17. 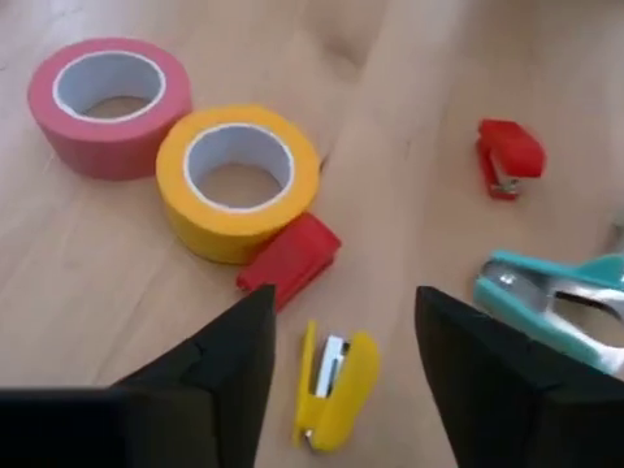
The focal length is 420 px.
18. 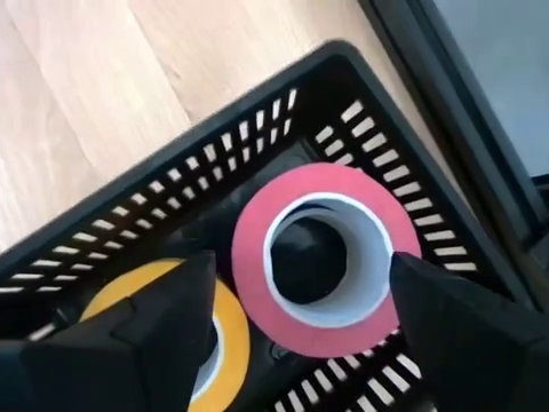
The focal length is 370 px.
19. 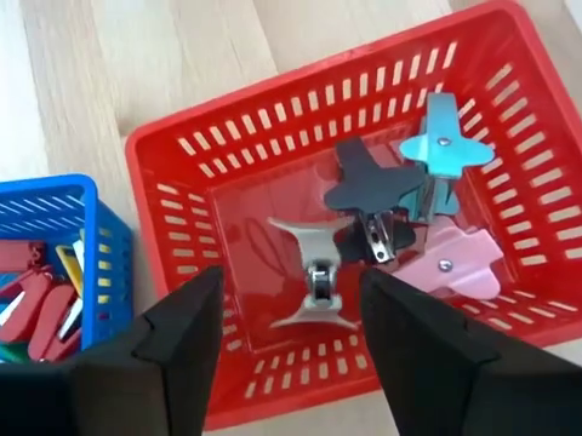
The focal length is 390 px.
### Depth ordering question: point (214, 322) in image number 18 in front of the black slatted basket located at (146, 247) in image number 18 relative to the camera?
Yes.

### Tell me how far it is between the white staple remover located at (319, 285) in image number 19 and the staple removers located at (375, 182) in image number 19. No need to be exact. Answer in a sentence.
As the crow flies, the white staple remover located at (319, 285) in image number 19 to the staple removers located at (375, 182) in image number 19 is 5 centimeters.

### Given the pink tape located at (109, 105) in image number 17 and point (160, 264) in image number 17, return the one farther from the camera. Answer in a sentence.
Comparing how far the pink tape located at (109, 105) in image number 17 and point (160, 264) in image number 17 are from the camera, the farther is the pink tape located at (109, 105) in image number 17.

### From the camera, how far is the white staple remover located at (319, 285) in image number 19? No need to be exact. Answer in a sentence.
The camera is separated from the white staple remover located at (319, 285) in image number 19 by 17 centimeters.

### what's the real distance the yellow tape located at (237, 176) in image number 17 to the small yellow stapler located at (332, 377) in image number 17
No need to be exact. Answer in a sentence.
distance from the yellow tape located at (237, 176) in image number 17 to the small yellow stapler located at (332, 377) in image number 17 is roughly 10 centimeters

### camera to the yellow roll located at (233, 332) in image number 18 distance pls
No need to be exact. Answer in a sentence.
The distance from the camera to the yellow roll located at (233, 332) in image number 18 comes out to 13 centimeters.

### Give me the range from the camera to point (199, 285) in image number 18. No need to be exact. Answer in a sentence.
From where the picture was taken, point (199, 285) in image number 18 is about 9 centimeters away.

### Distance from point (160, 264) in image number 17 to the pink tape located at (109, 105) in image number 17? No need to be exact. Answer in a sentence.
The vector from the pink tape located at (109, 105) in image number 17 to point (160, 264) in image number 17 has a length of 9 centimeters.

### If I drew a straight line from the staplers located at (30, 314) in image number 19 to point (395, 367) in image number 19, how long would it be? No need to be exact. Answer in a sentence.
Point (395, 367) in image number 19 lies at a distance from the staplers located at (30, 314) in image number 19 of about 17 centimeters.

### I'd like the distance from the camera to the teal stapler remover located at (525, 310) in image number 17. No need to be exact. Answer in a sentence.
Measured from the camera, the teal stapler remover located at (525, 310) in image number 17 is 16 centimeters away.

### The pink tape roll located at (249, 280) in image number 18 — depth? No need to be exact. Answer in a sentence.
Seen from the camera, the pink tape roll located at (249, 280) in image number 18 lies at a depth of 11 centimeters.

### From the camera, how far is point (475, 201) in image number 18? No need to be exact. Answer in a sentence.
Point (475, 201) in image number 18 is at a depth of 17 centimeters.

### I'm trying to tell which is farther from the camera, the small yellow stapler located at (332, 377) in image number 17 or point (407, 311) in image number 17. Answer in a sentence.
Comparing the small yellow stapler located at (332, 377) in image number 17 with point (407, 311) in image number 17, the object at greater depth is point (407, 311) in image number 17.

